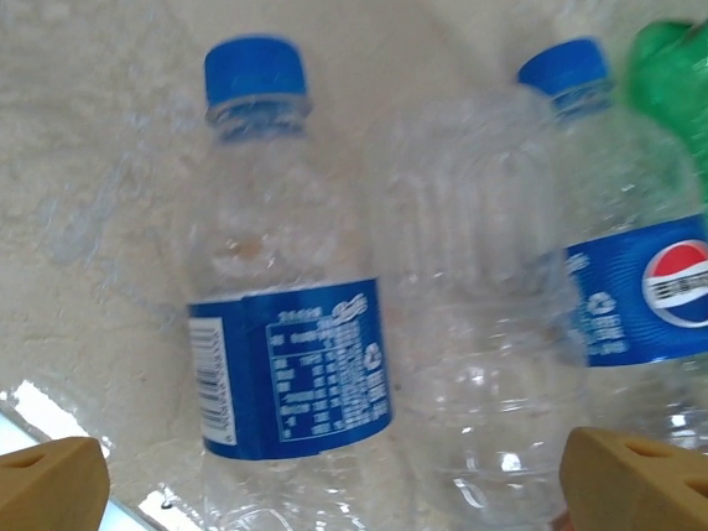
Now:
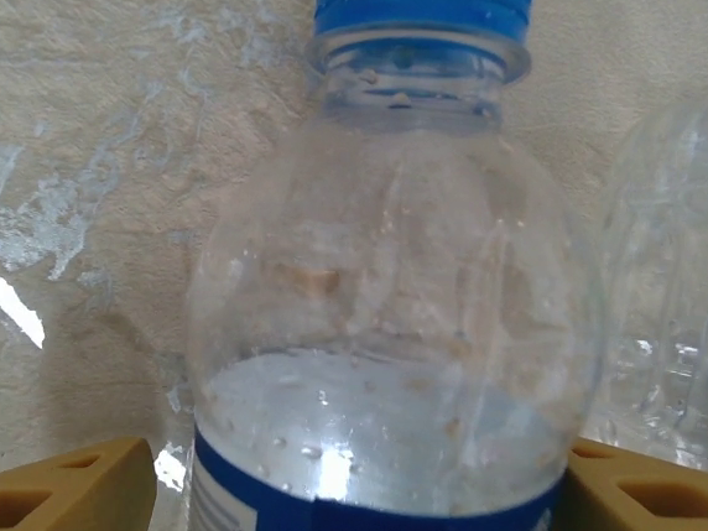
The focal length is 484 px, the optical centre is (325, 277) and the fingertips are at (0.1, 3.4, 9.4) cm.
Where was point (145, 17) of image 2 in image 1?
[116, 119]
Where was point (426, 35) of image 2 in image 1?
[259, 100]
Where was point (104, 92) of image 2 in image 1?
[99, 161]
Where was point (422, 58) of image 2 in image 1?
[255, 108]
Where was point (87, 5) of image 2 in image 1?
[85, 119]
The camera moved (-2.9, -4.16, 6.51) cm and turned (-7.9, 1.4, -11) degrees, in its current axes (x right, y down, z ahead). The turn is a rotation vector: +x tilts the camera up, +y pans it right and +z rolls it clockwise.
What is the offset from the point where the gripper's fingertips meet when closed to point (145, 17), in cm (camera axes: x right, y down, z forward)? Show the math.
In image 1: (116, 119)
Lens distortion: small
Corrected for the turn = (116, 119) rotated by (7.9, -1.4, 11) degrees = (131, -3)
Shift in y = -3 - 17 = -20 px
Pixels from centre = -3 - 277 = -280 px
Depth = (focal length * move down - pixels from centre * move ahead) / shift = (484 * (-4.16) - (-280) * 6.51) / (-20) = (-2013.44 - (-1822.8)) / (-20) = -190.64 / (-20) = 9.5 cm
Right of the camera = (x - centre x) * depth / focal length = (145 - 325) * 9.5 / 484 = -3.5 cm
Down from the camera = (y - centre y) * depth / focal length = (17 - 277) * 9.5 / 484 = -5.1 cm
From the fingertips = (right, down, depth) - fingertips = (-3.5, -5.1, 9.5) - (0.1, 3.4, 9.4) = (-3.6, -8.5, 0.1) cm
Would the fingertips close on that exact spot? no
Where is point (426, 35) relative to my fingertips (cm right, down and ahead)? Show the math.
In image 1: (259, 100)
Lens distortion: small
Corrected for the turn = (259, 100) rotated by (7.9, -1.4, 11) degrees = (286, 8)
Shift in x = 286 - 426 = -140 px
Pixels from centre = 286 - 325 = -39 px
Depth = (focal length * move right - pixels from centre * move ahead) / shift = (484 * (-2.9) - (-39) * 6.51) / (-140) = (-1403.6 - (-253.89)) / (-140) = -1149.71 / (-140) = 8.2 cm
Right of the camera = (x - centre x) * depth / focal length = (426 - 325) * 8.2 / 484 = 1.7 cm
Down from the camera = (y - centre y) * depth / focal length = (35 - 277) * 8.2 / 484 = -4.1 cm
From the fingertips = (right, down, depth) - fingertips = (1.7, -4.1, 8.2) - (0.1, 3.4, 9.4) = (1.6, -7.5, -1.2) cm
Would the fingertips close on that exact spot? no
